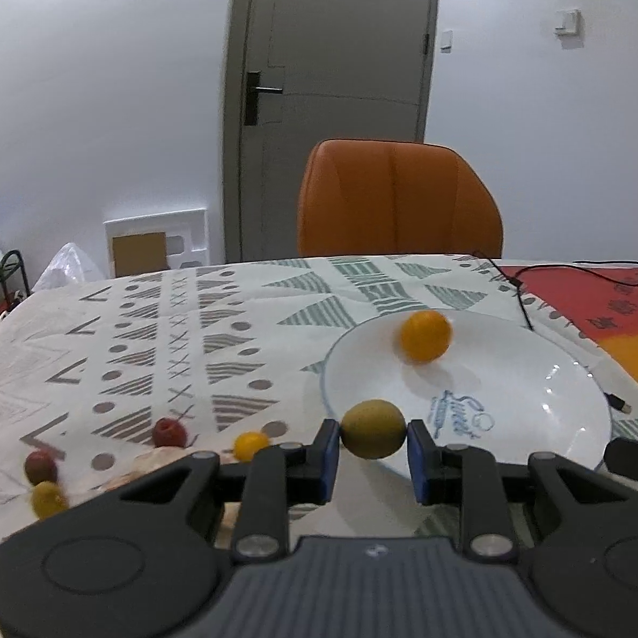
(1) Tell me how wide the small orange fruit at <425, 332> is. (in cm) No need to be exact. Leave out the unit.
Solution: 4
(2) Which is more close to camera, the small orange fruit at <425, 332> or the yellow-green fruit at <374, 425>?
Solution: yellow-green fruit
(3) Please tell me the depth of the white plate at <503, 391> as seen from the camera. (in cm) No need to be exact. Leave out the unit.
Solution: 32
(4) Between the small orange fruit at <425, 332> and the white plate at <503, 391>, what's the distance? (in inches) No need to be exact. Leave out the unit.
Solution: 3
